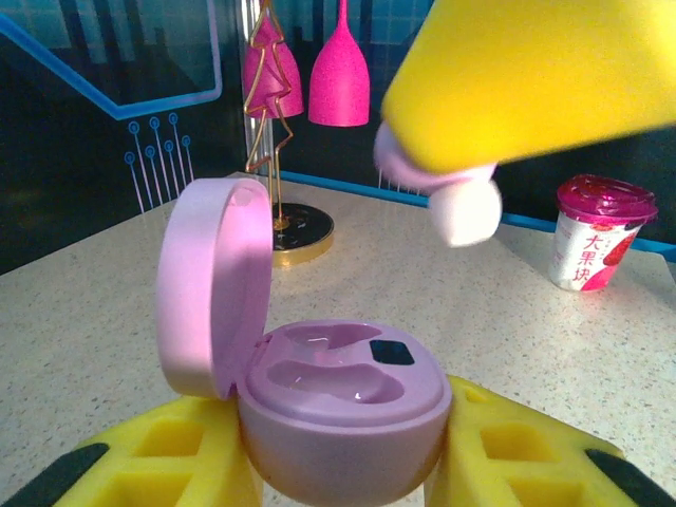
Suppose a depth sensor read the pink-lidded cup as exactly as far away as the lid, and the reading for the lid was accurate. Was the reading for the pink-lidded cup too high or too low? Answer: Too low.
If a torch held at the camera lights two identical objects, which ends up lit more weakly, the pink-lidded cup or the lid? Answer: The pink-lidded cup.
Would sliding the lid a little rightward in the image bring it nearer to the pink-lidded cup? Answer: Yes.
